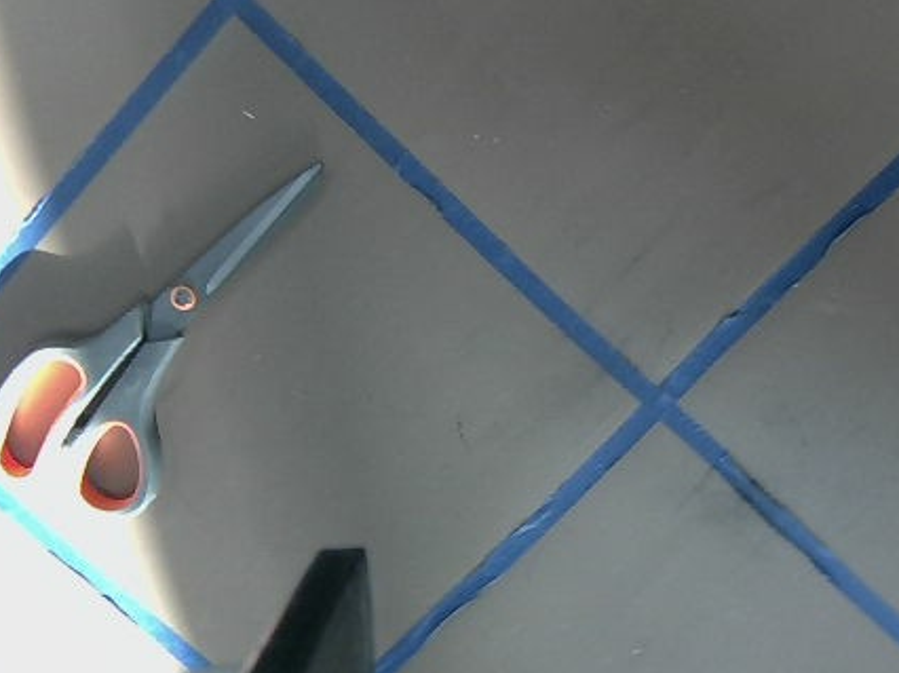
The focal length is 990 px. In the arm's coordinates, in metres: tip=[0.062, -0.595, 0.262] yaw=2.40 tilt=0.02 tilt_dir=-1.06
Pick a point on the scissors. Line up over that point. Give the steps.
Scissors: pixel (83, 395)
Where the gripper would land: (649, 288)
Offset right in the picture ≈ -0.240 m
Offset up in the picture ≈ -0.042 m
Picture right, in the arm's axes = (cos(yaw), sin(yaw)) = (cos(2.40), sin(2.40)) = (-0.737, 0.675)
Picture up, in the arm's axes = (-sin(yaw), cos(yaw)) = (-0.675, -0.737)
Move = offset right × picture right + offset up × picture up = -0.240 × (-0.737, 0.675) + (-0.042) × (-0.675, -0.737) = (0.205, -0.131) m
New position = tip + move = (0.062, -0.595) + (0.205, -0.131) = (0.267, -0.726) m
Length of the move = √(0.205² + (-0.131)²) = 0.243 m
Lined up already (within 0.02 m)? 0.243 ≥ 0.02, so no
